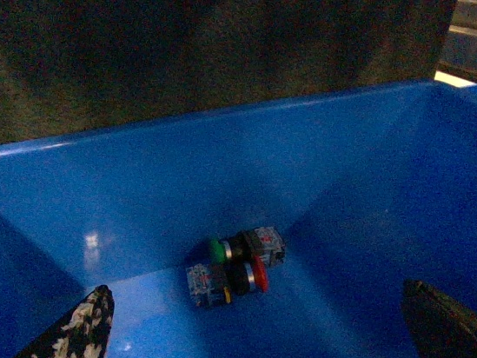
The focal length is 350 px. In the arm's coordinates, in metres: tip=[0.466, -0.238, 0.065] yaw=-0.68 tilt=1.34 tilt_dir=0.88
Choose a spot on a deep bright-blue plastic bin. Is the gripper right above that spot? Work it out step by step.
Deep bright-blue plastic bin: at (119, 200)
Spot straight below the gripper: below the image
Offset right in the image ~ -0.098 m
Offset up in the image ~ 0.173 m
Image right, in the arm's axes = (cos(yaw), sin(yaw)) = (cos(-0.68), sin(-0.68)) = (0.778, -0.629)
Image up, in the arm's axes = (-sin(yaw), cos(yaw)) = (0.629, 0.778)
Move = offset right * image right + offset up * image up = -0.098 * (0.778, -0.629) + 0.173 * (0.629, 0.778) = (0.033, 0.196) m
Target = tip + move = (0.466, -0.238) + (0.033, 0.196) = (0.499, -0.042) m
Length of the move = sqrt(0.033**2 + 0.196**2) = 0.199 m
Lined up (within 0.02 m)? 0.199 >= 0.02, so no
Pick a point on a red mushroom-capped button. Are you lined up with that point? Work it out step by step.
Red mushroom-capped button: at (250, 276)
Spot straight below the gripper: below the image
Offset right in the image ~ 0.018 m
Offset up in the image ~ 0.140 m
Image right, in the arm's axes = (cos(yaw), sin(yaw)) = (cos(-0.68), sin(-0.68)) = (0.778, -0.629)
Image up, in the arm's axes = (-sin(yaw), cos(yaw)) = (0.629, 0.778)
Move = offset right * image right + offset up * image up = 0.018 * (0.778, -0.629) + 0.140 * (0.629, 0.778) = (0.102, 0.098) m
Target = tip + move = (0.466, -0.238) + (0.102, 0.098) = (0.568, -0.140) m
Length of the move = sqrt(0.102**2 + 0.098**2) = 0.141 m
Lined up (within 0.02 m)? 0.141 >= 0.02, so no
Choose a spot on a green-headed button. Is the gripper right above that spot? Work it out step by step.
Green-headed button: at (221, 250)
Spot straight below the gripper: below the image
Offset right in the image ~ -0.009 m
Offset up in the image ~ 0.172 m
Image right, in the arm's axes = (cos(yaw), sin(yaw)) = (cos(-0.68), sin(-0.68)) = (0.778, -0.629)
Image up, in the arm's axes = (-sin(yaw), cos(yaw)) = (0.629, 0.778)
Move = offset right * image right + offset up * image up = -0.009 * (0.778, -0.629) + 0.172 * (0.629, 0.778) = (0.101, 0.139) m
Target = tip + move = (0.466, -0.238) + (0.101, 0.139) = (0.567, -0.099) m
Length of the move = sqrt(0.101**2 + 0.139**2) = 0.172 m
Lined up (within 0.02 m)? 0.172 >= 0.02, so no
